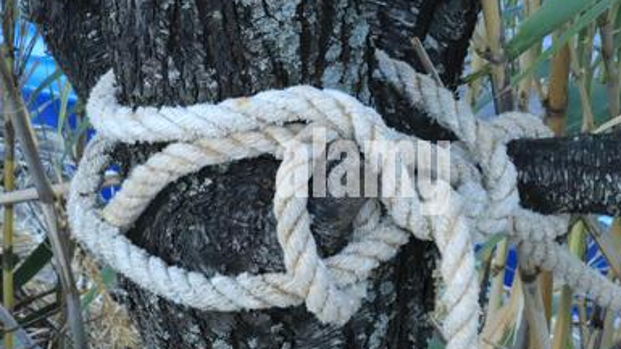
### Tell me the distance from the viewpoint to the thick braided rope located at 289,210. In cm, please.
I'd say 79.9 centimeters.

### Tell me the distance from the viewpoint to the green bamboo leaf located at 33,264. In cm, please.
I'd say 142.9 centimeters.

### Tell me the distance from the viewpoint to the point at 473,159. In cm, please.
I'd say 85.6 centimeters.

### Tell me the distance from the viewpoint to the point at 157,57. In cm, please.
I'd say 85.2 centimeters.

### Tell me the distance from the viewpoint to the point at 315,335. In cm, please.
I'd say 86.4 centimeters.

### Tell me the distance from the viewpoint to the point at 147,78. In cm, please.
I'd say 85.7 centimeters.

